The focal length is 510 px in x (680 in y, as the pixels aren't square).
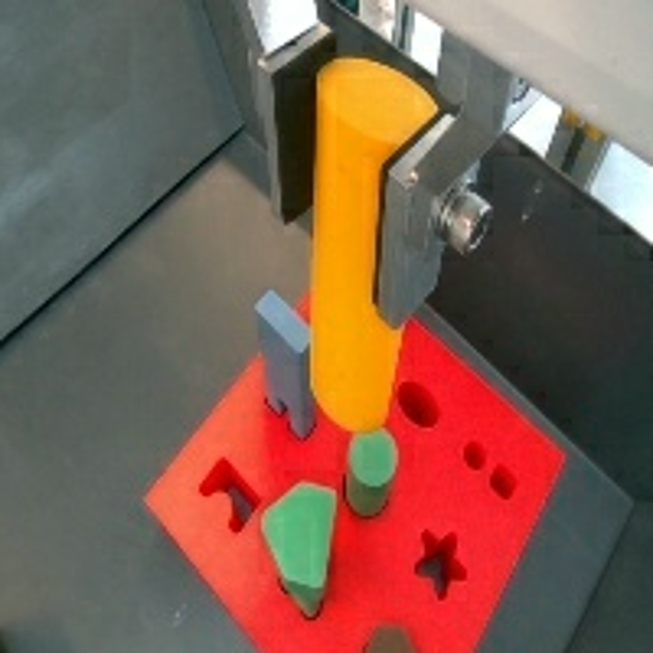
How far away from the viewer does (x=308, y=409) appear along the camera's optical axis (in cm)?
37.4

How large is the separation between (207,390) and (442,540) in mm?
230

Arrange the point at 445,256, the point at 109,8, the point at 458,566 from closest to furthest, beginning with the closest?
the point at 458,566 < the point at 445,256 < the point at 109,8

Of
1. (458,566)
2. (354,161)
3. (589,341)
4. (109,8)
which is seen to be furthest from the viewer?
(109,8)

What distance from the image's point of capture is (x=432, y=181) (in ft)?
0.38

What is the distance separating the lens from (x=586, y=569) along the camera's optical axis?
408 millimetres

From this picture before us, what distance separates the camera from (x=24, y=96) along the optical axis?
0.49 metres

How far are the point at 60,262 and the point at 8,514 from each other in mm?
185

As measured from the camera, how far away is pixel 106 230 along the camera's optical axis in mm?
524

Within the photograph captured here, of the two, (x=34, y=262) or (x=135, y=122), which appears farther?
(x=135, y=122)

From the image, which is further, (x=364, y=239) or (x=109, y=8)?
(x=109, y=8)

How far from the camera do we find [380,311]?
147 mm

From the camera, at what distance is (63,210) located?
504 millimetres

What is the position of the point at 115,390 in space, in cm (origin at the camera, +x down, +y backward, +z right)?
(4.4, -46.7, -19.4)

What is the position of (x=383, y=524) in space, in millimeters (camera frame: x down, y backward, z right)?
(109, -372, 42)

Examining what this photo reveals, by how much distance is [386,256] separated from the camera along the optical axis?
0.13 metres

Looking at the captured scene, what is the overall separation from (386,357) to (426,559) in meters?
0.25

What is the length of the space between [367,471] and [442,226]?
236mm

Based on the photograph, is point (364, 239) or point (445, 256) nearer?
point (364, 239)

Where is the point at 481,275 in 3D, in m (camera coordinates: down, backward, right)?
(-0.034, -0.457, 0.139)

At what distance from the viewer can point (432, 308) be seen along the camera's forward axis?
0.51 m

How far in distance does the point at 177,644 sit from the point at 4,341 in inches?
11.02

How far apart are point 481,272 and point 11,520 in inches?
17.01
